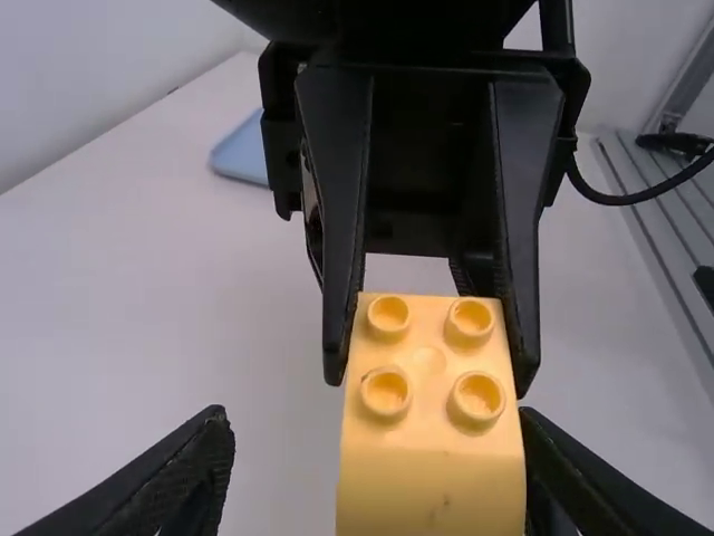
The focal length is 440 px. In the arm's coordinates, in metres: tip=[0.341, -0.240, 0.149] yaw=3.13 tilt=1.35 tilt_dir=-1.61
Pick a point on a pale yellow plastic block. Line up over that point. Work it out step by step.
Pale yellow plastic block: at (430, 437)
Where the gripper would land: (368, 430)
Error right in the picture ≈ 0.008 m
Error up in the picture ≈ -0.013 m
Picture right, in the arm's axes = (cos(yaw), sin(yaw)) = (cos(3.13), sin(3.13)) = (-1.000, 0.012)
Picture up, in the arm's axes = (-sin(yaw), cos(yaw)) = (-0.012, -1.000)
Move = error right · picture right + error up · picture up = 0.008 · (-1.000, 0.012) + (-0.013) · (-0.012, -1.000) = (-0.008, 0.013) m
Goal = tip + move = (0.341, -0.240) + (-0.008, 0.013) = (0.333, -0.227) m
Distance to move = √((-0.008)² + 0.013²) = 0.015 m
Lined up before moving (within 0.02 m)? 0.015 < 0.02, so yes
